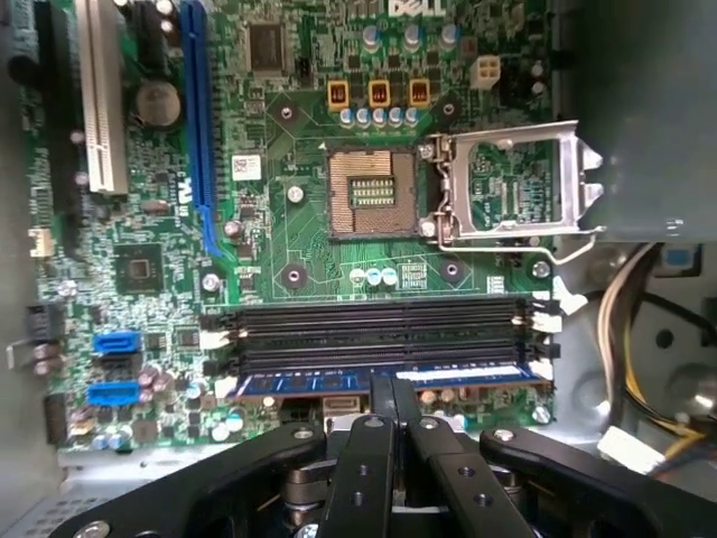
Prompt: Depth estimate for pixel (465, 426), please.
Response: approx. 20.8 cm

Prompt: Quick check: how far is the ram @ (336, 381) from the processor socket @ (364, 191)?
Response: approx. 8.7 cm

Prompt: Kindly provide the distance between pixel (642, 334) and pixel (502, 325).
Response: approx. 8.1 cm

Prompt: What is the true 3D distance from pixel (465, 426) to pixel (195, 139)?
Response: approx. 18.0 cm

Prompt: How far is the processor socket @ (364, 191) from me, looking through this camera?
Response: approx. 20.5 cm

Prompt: What's the camera's distance to the ram @ (336, 381)?
Response: approx. 19.6 cm

Prompt: If you measured straight from pixel (534, 101) to pixel (120, 284) with a ruler, what would you get?
Response: approx. 21.1 cm

